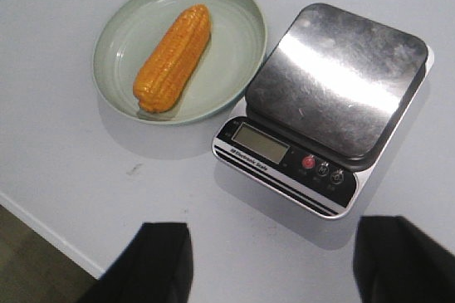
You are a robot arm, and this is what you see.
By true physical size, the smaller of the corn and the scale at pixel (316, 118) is the corn.
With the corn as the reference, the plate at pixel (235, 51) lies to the right in the picture.
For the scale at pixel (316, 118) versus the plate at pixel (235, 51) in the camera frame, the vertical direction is down.
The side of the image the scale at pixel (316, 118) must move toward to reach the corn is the left.
